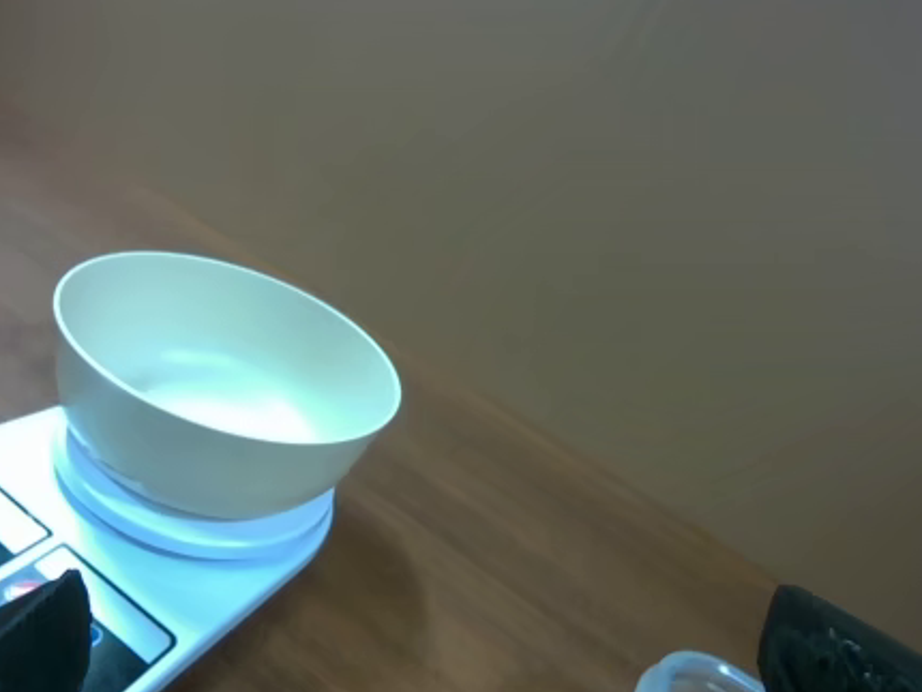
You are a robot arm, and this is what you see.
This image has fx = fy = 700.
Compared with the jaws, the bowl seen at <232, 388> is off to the left.
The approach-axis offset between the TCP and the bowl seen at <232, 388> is 11.2 inches.
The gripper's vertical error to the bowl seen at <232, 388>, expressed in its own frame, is 4.2 inches down.
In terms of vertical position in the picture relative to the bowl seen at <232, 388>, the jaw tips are further down.
